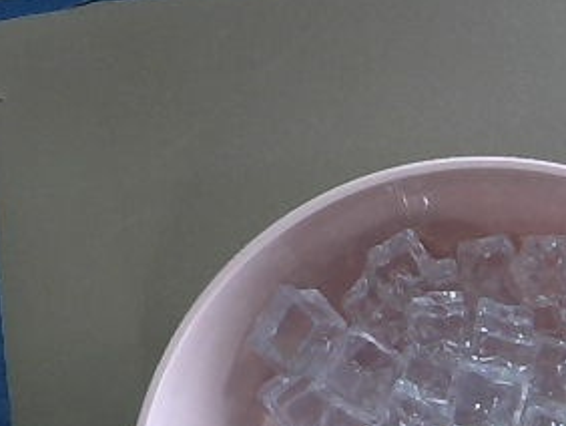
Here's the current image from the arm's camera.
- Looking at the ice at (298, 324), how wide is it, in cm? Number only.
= 2.6
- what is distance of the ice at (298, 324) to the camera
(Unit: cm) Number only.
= 31.7
